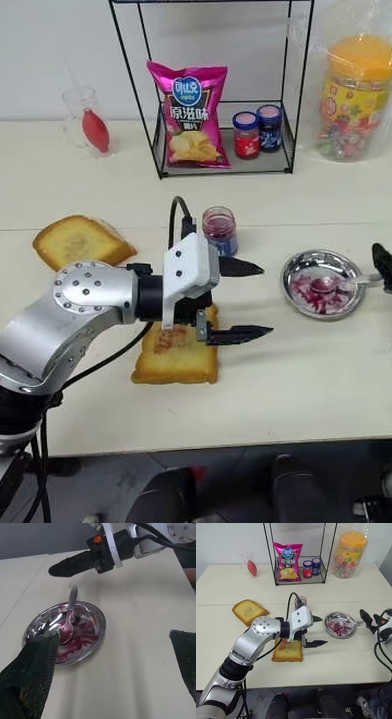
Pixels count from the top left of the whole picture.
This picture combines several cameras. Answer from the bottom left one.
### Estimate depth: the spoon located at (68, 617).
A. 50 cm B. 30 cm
B.

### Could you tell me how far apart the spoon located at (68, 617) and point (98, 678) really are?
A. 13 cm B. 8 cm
A.

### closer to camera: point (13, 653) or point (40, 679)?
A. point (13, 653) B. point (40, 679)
B.

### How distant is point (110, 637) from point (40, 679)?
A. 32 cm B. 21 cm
B.

